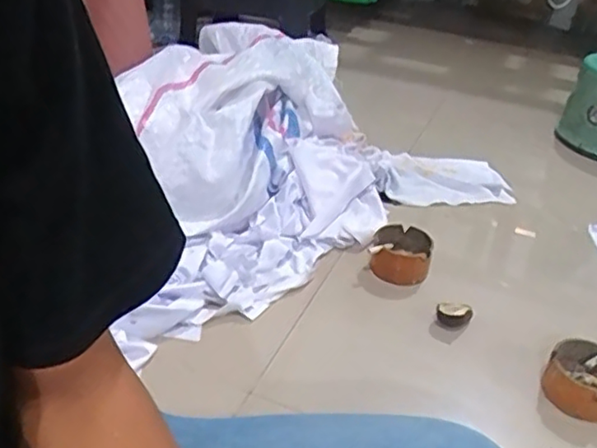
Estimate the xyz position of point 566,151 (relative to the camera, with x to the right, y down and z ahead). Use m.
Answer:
(0.591, -0.159, 1.361)

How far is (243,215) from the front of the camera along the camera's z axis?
917 mm

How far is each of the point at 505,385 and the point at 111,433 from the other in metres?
0.512

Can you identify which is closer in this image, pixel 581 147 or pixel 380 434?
pixel 380 434

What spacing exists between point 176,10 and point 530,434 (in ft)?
5.073

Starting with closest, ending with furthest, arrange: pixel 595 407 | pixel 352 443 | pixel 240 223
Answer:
pixel 352 443 → pixel 595 407 → pixel 240 223

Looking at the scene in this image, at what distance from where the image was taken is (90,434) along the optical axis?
0.352 metres

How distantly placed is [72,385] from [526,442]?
0.485 meters

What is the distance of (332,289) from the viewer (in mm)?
847

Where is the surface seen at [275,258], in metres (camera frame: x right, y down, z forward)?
(-0.032, 0.047, 0.857)

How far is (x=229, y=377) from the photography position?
70.3 centimetres

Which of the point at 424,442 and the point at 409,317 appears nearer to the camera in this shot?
the point at 424,442

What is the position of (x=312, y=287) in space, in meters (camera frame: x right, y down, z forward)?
(0.019, 0.086, 0.838)

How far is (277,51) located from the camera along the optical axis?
120.5 cm

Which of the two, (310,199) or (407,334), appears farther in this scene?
(310,199)

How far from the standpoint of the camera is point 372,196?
1024 mm

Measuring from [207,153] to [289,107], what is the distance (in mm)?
260

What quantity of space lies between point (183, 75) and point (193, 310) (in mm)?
509

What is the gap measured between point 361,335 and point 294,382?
128 mm

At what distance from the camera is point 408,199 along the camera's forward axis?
108.4 cm

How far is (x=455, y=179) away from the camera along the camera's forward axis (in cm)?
116.0

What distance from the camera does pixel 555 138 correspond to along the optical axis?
141.8 cm

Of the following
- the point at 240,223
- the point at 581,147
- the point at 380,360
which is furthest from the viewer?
the point at 581,147
